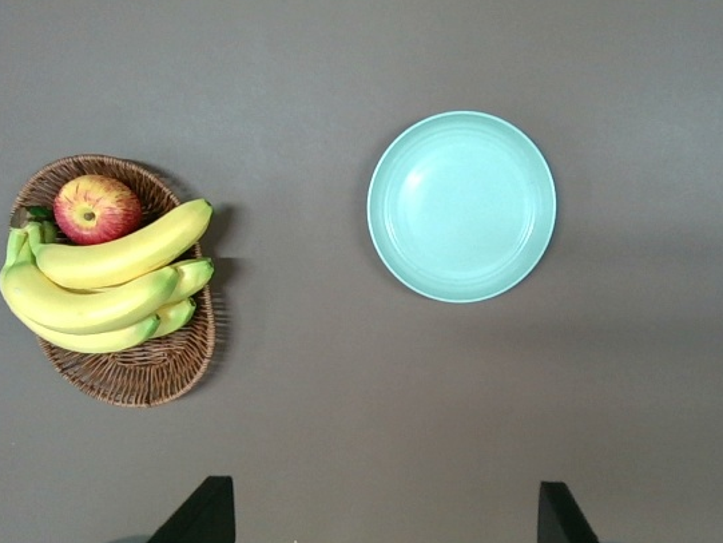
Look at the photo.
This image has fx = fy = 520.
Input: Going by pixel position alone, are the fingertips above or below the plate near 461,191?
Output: In the image, the fingertips are below the plate near 461,191.
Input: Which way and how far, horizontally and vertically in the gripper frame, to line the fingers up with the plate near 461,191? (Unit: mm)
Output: It's 55 mm right and 159 mm up.
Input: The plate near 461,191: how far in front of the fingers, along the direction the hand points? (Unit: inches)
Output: 16.1 in forward.
